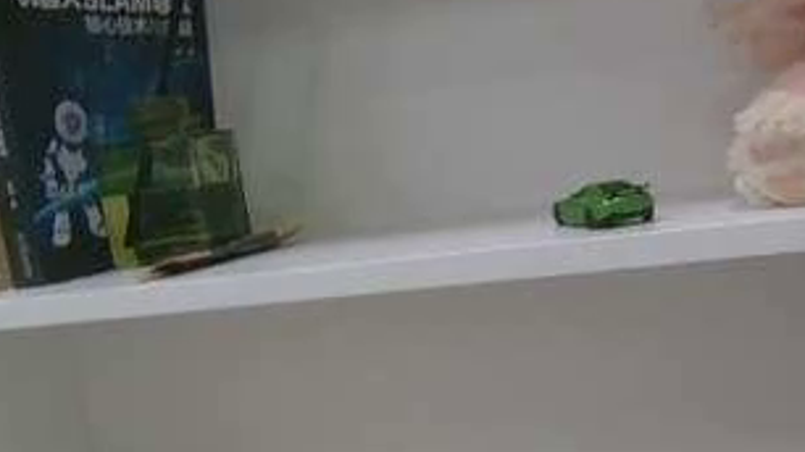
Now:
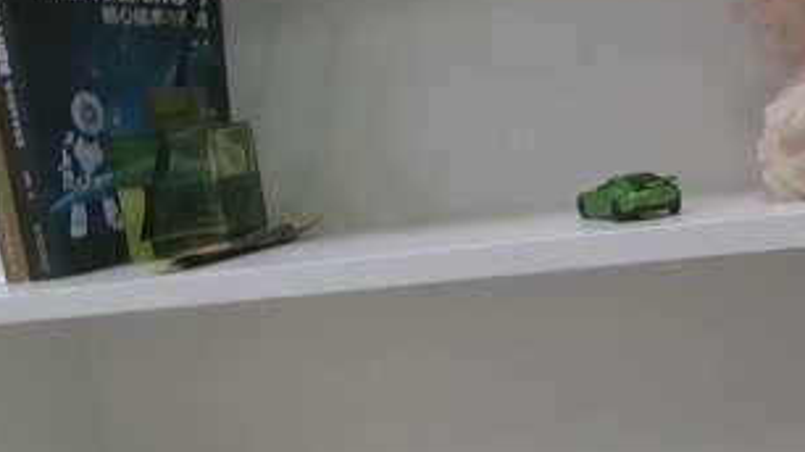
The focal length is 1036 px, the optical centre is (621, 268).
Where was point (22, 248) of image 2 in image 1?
[5, 255]
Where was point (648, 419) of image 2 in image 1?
[630, 423]
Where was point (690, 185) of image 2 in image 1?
[664, 192]
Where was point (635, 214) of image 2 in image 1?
[609, 221]
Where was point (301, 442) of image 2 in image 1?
[287, 447]
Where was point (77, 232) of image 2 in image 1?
[60, 240]
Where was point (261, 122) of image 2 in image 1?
[245, 130]
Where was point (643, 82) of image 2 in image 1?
[622, 89]
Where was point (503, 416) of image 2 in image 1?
[487, 421]
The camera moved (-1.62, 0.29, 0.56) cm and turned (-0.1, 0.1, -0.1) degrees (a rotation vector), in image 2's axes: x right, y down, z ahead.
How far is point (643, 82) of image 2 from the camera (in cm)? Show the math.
In image 1: (622, 89)
Lens distortion: small
With the camera's turn undone = (622, 89) rotated by (0.1, -0.1, 0.1) degrees = (621, 87)
Disparity in x = 621 - 643 = -22 px
Pixels from centre = 621 - 621 = 0 px
Depth = (focal length * move right - pixels from centre * move ahead) / disparity = (1036 * (-1.62) - 0 * 0.56) / (-22) = (-1678.32 - 0) / (-22) = -1678.32 / (-22) = 76.3 cm
